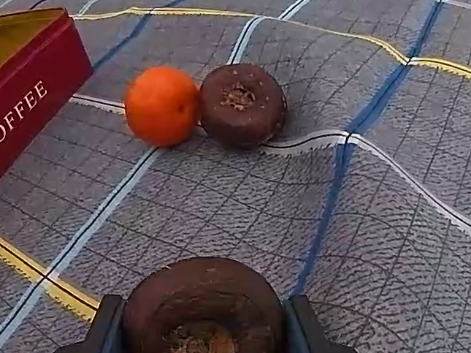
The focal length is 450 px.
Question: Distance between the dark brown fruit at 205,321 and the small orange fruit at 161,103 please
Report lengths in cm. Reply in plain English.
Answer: I'd say 12.5 cm.

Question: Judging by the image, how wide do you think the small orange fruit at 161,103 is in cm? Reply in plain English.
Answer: Around 3.5 cm, I'd say.

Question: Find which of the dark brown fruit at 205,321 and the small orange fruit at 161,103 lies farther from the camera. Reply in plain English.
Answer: The small orange fruit is the more distant one.

